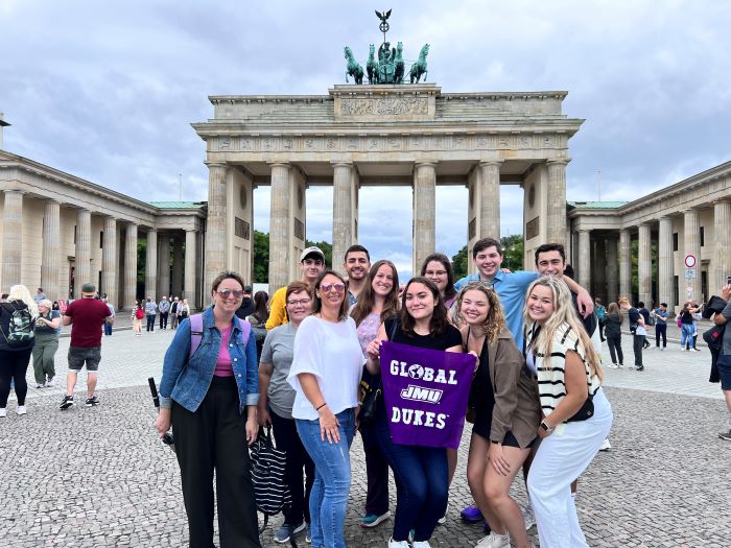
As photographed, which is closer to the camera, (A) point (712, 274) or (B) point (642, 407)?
(B) point (642, 407)

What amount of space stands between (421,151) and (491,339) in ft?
115

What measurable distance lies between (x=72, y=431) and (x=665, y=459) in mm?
7734

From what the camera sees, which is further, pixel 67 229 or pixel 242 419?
pixel 67 229

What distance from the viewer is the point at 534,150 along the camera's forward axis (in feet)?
120

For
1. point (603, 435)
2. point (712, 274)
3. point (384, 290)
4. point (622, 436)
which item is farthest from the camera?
point (712, 274)

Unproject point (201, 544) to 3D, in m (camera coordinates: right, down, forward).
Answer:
(-1.11, 1.82, 3.49)

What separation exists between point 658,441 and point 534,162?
33.7m

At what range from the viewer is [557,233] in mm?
35938

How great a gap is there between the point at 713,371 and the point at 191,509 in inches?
295

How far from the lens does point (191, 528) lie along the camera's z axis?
347cm

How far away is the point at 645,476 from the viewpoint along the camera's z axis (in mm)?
5496

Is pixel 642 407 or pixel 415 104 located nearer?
pixel 642 407

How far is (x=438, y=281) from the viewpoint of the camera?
4516 millimetres

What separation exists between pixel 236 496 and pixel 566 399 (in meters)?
2.26

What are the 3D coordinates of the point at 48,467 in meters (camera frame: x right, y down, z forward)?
(-3.50, 2.13, 5.73)

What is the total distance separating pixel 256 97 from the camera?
38.9 m

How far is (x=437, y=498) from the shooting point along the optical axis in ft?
11.1

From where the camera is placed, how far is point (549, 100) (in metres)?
37.8

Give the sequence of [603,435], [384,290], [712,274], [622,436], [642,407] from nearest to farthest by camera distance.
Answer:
1. [603,435]
2. [384,290]
3. [622,436]
4. [642,407]
5. [712,274]

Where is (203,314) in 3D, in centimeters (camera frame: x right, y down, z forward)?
(-112, 28, 356)

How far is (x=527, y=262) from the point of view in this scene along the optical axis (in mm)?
40531

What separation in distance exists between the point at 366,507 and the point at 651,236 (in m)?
48.8
